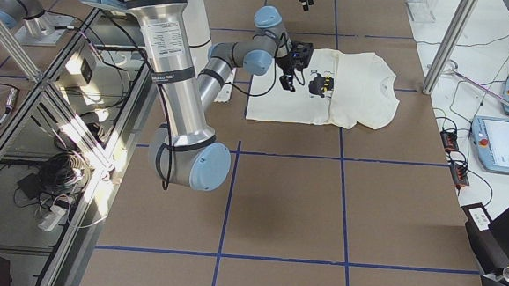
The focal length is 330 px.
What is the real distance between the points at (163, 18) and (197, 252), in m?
0.69
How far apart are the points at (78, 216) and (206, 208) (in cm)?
120.8
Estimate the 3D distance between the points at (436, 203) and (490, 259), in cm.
23.4
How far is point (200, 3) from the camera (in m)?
1.16
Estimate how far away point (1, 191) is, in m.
1.97
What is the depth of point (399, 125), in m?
1.34
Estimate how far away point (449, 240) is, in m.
1.05
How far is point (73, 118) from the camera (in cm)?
175.9
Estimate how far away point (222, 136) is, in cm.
129.4
